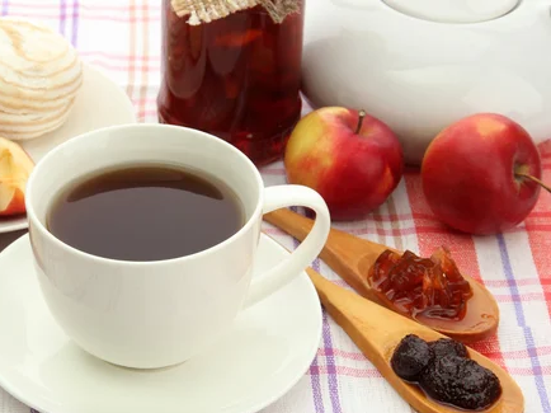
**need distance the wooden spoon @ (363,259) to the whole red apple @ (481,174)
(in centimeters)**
Around 6.9 cm.

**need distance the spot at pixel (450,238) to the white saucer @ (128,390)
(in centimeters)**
Around 20.0 cm.

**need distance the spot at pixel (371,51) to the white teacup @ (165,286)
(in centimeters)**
Around 22.3 cm.

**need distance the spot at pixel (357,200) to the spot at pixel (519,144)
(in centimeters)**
Around 8.0 cm.

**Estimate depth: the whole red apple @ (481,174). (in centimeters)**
69.4 cm from the camera.

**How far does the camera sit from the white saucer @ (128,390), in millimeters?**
Close to 601 mm.

